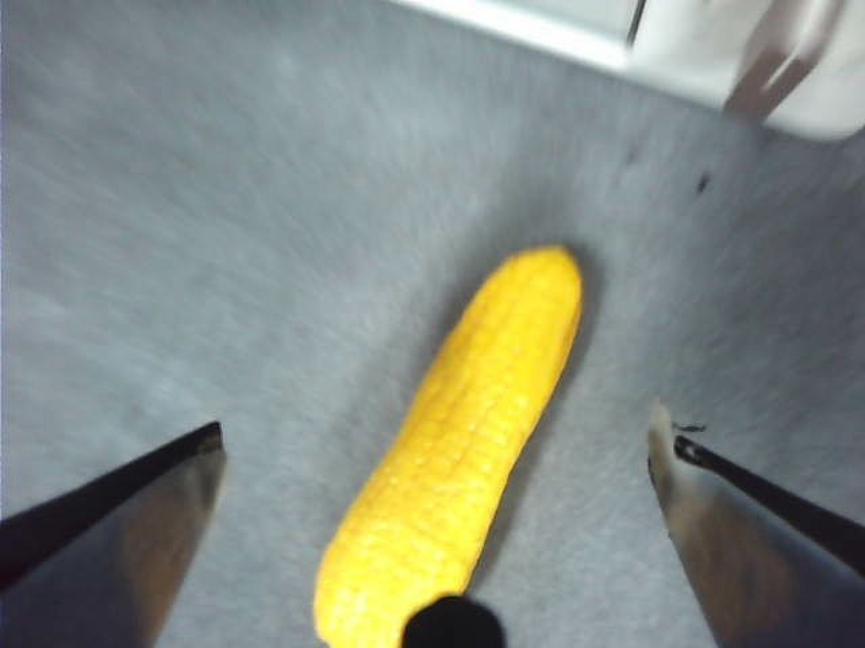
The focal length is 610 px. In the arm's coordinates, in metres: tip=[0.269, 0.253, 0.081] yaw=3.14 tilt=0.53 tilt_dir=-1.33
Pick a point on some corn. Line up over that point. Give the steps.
Corn: at (407, 546)
Spot straight below the gripper: (459, 433)
Error right in the picture: about -0.013 m
Error up in the picture: about -0.029 m
Picture right, in the arm's axes = (cos(yaw), sin(yaw)) = (cos(3.14), sin(3.14)) = (-1.000, 0.002)
Picture up, in the arm's axes = (-sin(yaw), cos(yaw)) = (-0.002, -1.000)
Move = error right * picture right + error up * picture up = -0.013 * (-1.000, 0.002) + (-0.029) * (-0.002, -1.000) = (0.013, 0.029) m
Target = tip + move = (0.269, 0.253) + (0.013, 0.029) = (0.282, 0.282) m
Length of the move = sqrt(0.013^2 + 0.029^2) = 0.032 m
Lined up before the move (within 0.02 m)? 0.032 >= 0.02, so no
